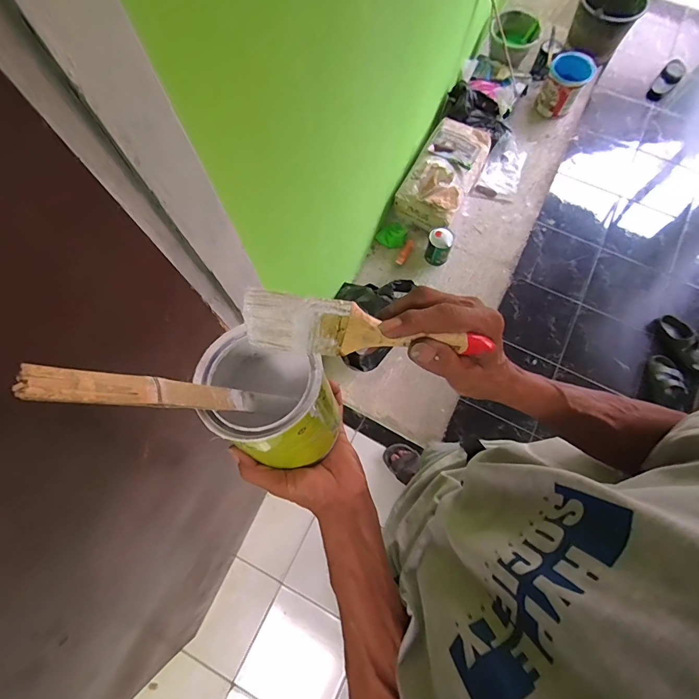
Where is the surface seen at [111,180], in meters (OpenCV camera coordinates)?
(-0.207, -0.147, 0.342)

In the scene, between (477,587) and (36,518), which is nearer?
(477,587)

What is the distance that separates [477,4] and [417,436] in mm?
1789

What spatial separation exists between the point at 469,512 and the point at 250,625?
4.266ft

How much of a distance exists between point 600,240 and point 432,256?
706 mm

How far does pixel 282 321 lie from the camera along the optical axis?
0.880 feet

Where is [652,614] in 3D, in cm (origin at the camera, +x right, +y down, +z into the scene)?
(14.3, 12.5, 18.5)

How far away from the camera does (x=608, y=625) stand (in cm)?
19.3

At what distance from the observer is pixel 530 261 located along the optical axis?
5.409ft

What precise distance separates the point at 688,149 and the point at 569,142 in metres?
0.58

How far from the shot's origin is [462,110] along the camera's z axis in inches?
70.49

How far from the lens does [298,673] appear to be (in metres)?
1.29

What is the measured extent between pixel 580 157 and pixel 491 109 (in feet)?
1.66

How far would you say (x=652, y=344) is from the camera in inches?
60.72

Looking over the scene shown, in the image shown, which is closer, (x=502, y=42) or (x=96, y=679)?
(x=96, y=679)

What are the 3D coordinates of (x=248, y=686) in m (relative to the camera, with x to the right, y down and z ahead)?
(-0.327, 1.092, 1.270)

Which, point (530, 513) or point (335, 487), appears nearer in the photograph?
point (530, 513)

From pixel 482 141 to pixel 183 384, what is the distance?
1852mm

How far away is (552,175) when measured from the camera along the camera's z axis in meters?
1.91

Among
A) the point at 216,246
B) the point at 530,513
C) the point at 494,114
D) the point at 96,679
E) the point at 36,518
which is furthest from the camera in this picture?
the point at 494,114

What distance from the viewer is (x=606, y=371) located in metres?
1.50

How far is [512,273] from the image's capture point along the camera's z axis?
165.1 centimetres

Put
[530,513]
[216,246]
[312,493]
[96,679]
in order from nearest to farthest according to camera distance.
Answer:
1. [530,513]
2. [312,493]
3. [216,246]
4. [96,679]
